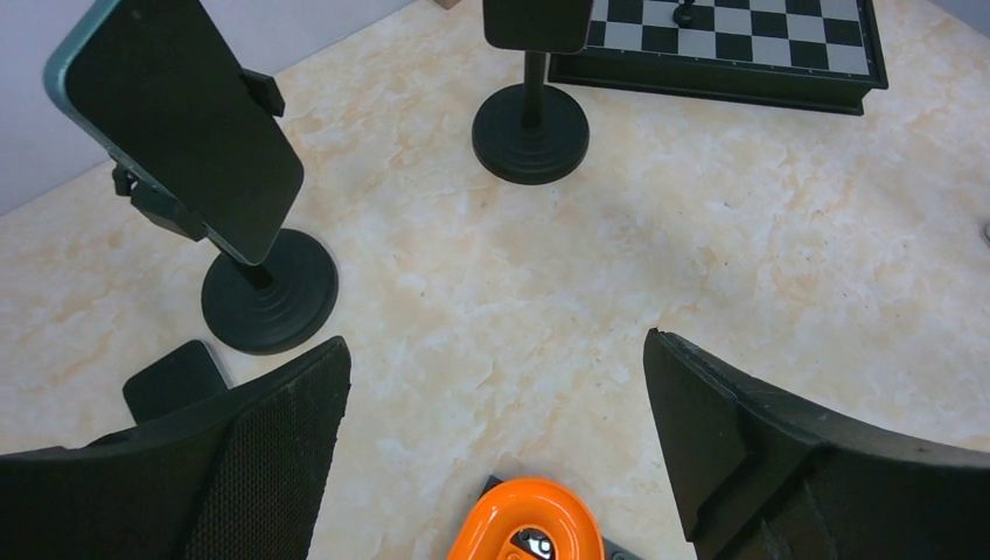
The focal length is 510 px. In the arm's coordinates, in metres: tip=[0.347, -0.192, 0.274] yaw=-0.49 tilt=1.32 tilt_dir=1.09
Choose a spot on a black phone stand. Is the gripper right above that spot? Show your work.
Black phone stand: at (530, 133)
Where the gripper would land: (514, 454)
Gap right in the image ≈ 0.016 m
Gap up in the image ≈ 0.284 m
Image right, in the arm's axes = (cos(yaw), sin(yaw)) = (cos(-0.49), sin(-0.49)) = (0.882, -0.471)
Image up, in the arm's axes = (-sin(yaw), cos(yaw)) = (0.471, 0.882)
Move = gap right · image right + gap up · image up = 0.016 · (0.882, -0.471) + 0.284 · (0.471, 0.882) = (0.148, 0.243) m
Target = tip + move = (0.347, -0.192) + (0.148, 0.243) = (0.495, 0.051) m
Length of the move = √(0.148² + 0.243²) = 0.285 m
Lined up (within 0.02 m)? 0.285 ≥ 0.02, so no
